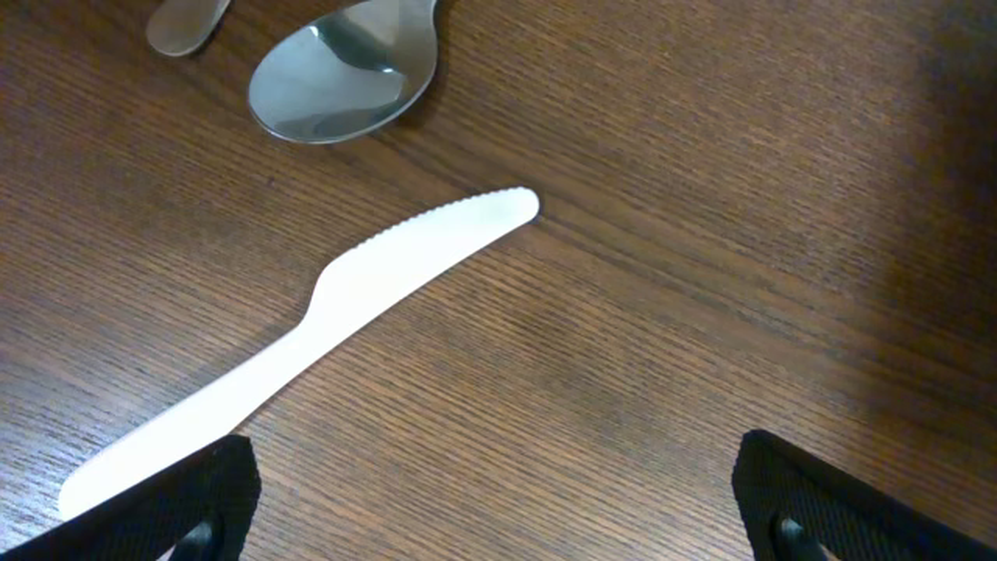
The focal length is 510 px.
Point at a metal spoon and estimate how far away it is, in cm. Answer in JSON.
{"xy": [345, 75], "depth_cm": 15.0}
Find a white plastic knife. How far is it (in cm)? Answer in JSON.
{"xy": [396, 262], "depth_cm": 16.1}
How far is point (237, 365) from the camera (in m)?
0.161
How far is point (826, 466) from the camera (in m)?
0.076
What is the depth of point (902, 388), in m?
0.159
